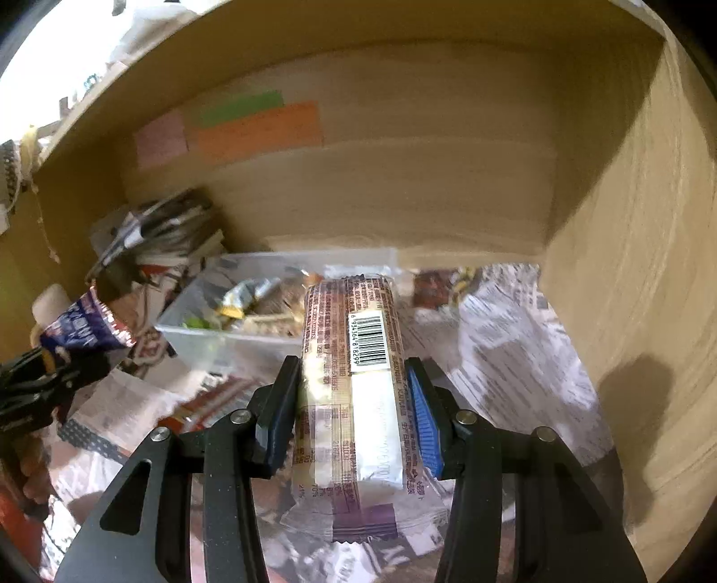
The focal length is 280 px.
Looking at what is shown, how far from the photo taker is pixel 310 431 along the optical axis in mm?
86

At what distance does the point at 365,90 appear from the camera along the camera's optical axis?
10.66 inches

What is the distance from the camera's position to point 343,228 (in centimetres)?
39.8

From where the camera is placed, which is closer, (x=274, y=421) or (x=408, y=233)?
(x=274, y=421)

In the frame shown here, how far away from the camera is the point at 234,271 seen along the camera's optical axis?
39.4 centimetres

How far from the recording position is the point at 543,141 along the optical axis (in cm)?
24.6

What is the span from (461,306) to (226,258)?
13.23 inches

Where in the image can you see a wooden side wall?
(628, 269)

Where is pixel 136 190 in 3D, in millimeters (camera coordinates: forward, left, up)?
(420, 452, 226)

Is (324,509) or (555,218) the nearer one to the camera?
(324,509)

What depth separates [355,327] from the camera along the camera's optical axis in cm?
11.8

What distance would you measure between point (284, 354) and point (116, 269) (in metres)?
0.47

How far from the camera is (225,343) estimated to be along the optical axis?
0.24 m

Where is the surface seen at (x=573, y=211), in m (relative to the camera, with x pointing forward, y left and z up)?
(0.235, -0.262, 0.102)

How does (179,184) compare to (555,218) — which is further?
(179,184)

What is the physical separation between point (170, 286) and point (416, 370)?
15.14 inches

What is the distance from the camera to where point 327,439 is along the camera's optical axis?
8.3 centimetres

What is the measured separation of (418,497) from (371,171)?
1.159 ft
